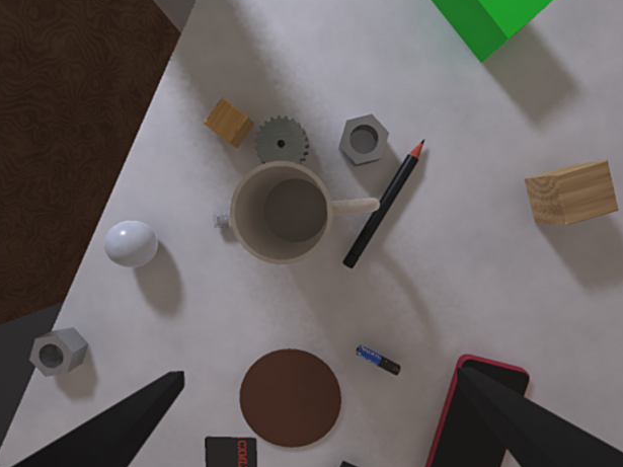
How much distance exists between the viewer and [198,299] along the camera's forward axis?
322 millimetres

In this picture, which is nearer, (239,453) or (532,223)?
(532,223)

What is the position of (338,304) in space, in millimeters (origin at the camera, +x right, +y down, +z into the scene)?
(27, 69, 316)

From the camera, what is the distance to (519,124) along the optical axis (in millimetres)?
294

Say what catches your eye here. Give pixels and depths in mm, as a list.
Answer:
- nut [369,127]: 286 mm
- battery [378,360]: 309 mm
- coaster [290,398]: 323 mm
- ball [131,243]: 279 mm
- block [229,123]: 278 mm
- mug [286,212]: 307 mm

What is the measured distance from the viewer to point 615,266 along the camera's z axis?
30.1cm

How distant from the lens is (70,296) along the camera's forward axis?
32.8 centimetres

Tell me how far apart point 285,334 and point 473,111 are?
0.899 feet

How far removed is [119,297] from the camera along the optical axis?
0.325m

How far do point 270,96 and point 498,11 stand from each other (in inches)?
7.57

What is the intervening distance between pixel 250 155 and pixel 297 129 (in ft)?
0.172

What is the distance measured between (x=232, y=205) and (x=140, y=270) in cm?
17.4

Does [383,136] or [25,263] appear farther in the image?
[25,263]

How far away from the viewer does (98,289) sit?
0.326m

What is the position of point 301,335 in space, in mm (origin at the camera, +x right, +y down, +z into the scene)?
(-10, 101, 321)

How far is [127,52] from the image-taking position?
2.260ft

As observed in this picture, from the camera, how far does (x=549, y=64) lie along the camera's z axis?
28.9 centimetres
